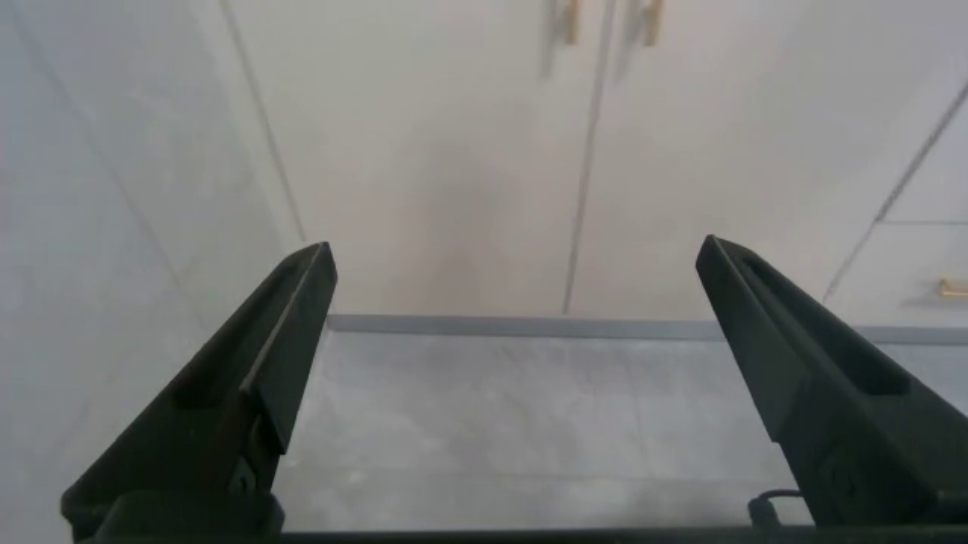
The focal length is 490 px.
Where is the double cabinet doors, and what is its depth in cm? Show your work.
Pixel: (454, 136)
Opposite edges: (282, 160), (909, 160)
Size in the image = 909 - 282 = 627 px
Actual size ~ 82.0 cm
Depth = focal length * actual size / size in the image = 490 * 82.0 / 627 = 64.1 cm
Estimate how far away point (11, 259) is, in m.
0.35
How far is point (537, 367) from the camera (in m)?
0.90
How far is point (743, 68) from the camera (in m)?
0.54
